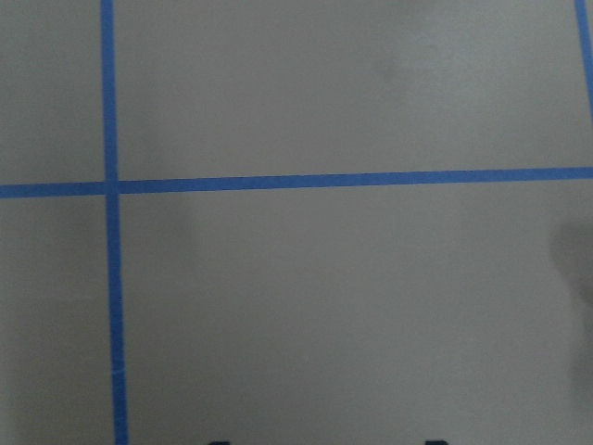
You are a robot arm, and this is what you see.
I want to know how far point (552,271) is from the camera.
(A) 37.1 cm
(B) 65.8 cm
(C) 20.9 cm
A

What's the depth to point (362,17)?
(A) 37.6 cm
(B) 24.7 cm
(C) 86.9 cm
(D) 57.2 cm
A

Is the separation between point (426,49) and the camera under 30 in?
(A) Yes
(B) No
A

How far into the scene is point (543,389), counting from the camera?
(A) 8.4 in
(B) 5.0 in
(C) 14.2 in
C

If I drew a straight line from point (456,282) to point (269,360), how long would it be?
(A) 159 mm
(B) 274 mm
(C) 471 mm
A

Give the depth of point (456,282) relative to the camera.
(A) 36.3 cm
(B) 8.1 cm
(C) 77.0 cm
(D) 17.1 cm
A

